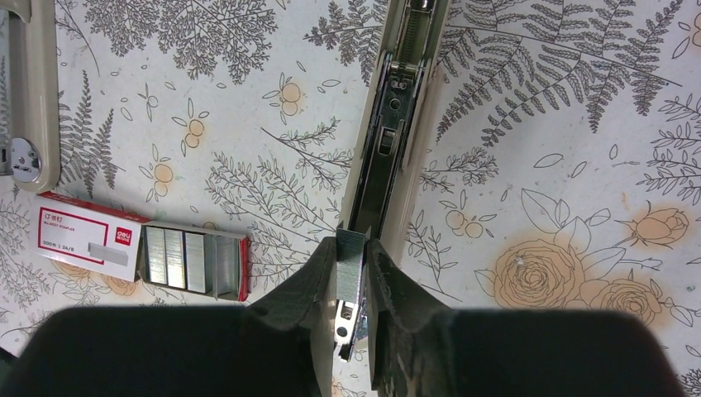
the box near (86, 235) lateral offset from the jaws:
Left: 16.1 cm.
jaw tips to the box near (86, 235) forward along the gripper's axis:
4.0 cm.
